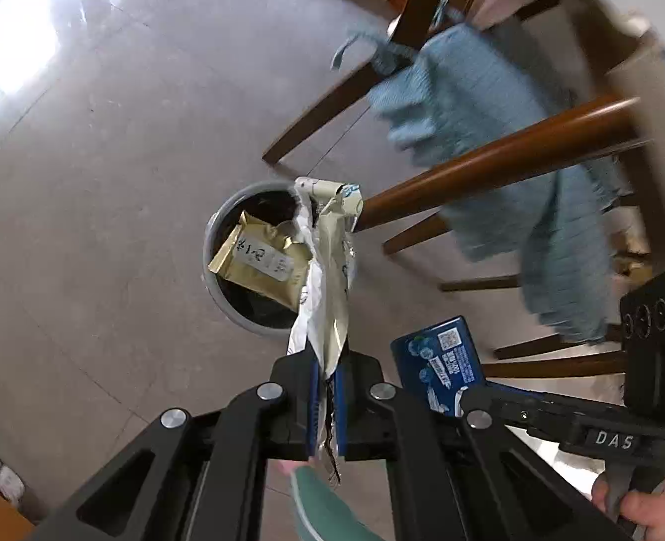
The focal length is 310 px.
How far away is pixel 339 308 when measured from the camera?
0.373 ft

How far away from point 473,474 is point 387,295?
0.72 metres

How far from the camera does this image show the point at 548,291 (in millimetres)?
499

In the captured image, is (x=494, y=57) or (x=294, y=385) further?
(x=494, y=57)

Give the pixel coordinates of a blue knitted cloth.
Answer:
(492, 99)

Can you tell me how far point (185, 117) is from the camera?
0.58 m

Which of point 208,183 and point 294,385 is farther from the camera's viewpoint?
point 208,183

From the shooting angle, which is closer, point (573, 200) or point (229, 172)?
point (573, 200)

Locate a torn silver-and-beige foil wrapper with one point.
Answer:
(326, 269)

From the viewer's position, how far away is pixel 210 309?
57.2 cm

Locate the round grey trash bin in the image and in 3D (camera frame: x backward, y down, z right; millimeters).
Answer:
[217,229], at (-379, -53, -150)

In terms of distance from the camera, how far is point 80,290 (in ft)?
1.51

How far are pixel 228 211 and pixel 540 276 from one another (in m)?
0.57

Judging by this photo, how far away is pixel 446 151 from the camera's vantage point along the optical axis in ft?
1.31

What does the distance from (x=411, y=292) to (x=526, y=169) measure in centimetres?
56.6

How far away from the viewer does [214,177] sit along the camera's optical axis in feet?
1.98

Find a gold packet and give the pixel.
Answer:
(259,262)

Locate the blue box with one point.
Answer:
(440,359)

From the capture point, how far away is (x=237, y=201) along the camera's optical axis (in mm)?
393

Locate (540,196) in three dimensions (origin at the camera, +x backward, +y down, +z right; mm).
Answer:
(-422, -123, 353)

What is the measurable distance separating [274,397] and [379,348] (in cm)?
69.0

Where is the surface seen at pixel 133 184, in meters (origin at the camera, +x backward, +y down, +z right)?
(-0.528, -0.177, -0.417)
